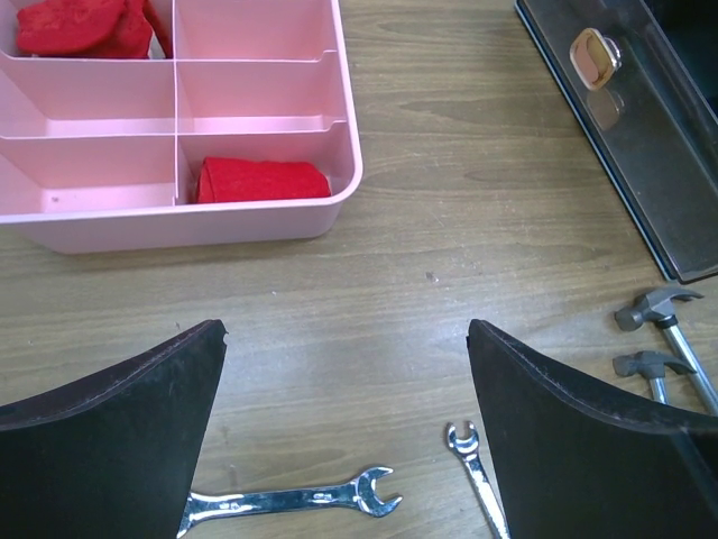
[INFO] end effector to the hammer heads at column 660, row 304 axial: 13.9 centimetres.
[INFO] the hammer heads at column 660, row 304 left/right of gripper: Right.
